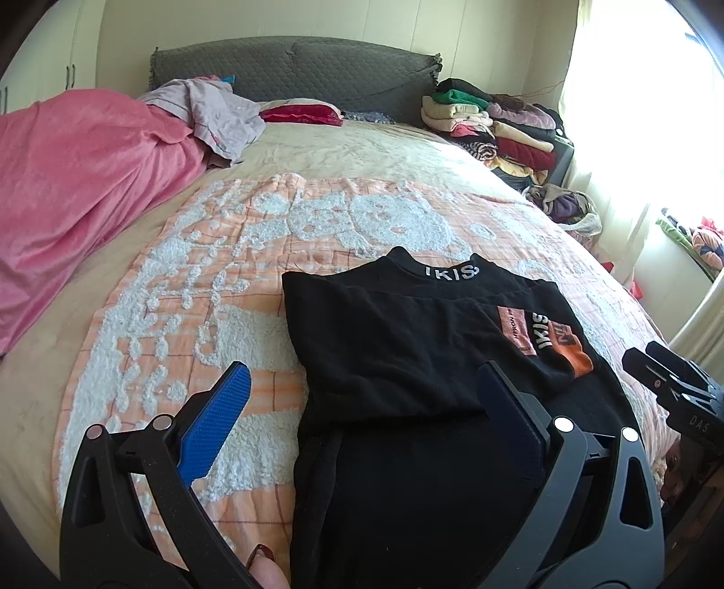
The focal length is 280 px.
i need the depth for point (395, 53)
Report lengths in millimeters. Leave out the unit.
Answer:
1477
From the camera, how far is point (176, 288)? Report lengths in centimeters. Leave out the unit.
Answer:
27.5
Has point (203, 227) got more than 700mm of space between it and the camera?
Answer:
No.
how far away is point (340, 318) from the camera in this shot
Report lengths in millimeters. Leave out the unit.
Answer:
250
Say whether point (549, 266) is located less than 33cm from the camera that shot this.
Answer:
No.
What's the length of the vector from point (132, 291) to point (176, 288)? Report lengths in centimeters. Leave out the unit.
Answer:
6.7
